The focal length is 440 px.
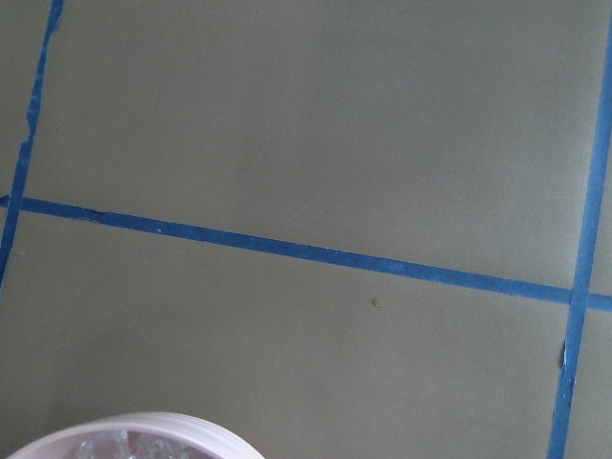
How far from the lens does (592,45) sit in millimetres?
299

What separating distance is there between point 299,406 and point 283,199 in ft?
0.468

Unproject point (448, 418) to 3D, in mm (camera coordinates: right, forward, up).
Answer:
(94, 292, -126)

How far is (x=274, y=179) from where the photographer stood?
0.311 metres

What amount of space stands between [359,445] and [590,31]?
32.2 cm

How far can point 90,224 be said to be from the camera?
32.0cm

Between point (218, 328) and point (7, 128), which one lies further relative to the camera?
point (7, 128)

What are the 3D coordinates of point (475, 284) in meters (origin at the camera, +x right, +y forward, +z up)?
(0.113, 0.296, -0.038)

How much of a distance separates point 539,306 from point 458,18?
20.4cm

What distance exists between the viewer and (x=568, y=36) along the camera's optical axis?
0.301 m

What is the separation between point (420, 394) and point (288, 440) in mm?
94

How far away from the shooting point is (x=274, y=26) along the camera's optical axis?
318 millimetres

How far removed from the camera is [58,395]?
1.032ft

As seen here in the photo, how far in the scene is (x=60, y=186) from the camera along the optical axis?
0.324 metres

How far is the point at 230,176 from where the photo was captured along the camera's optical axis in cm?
31.4

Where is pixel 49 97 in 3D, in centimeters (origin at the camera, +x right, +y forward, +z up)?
(-19.2, 32.9, 9.8)

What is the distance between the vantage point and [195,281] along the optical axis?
1.023 feet

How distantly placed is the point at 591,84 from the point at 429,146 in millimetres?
116

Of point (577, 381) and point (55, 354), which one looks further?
point (55, 354)

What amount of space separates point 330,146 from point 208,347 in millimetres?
164

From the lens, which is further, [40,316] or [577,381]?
[40,316]
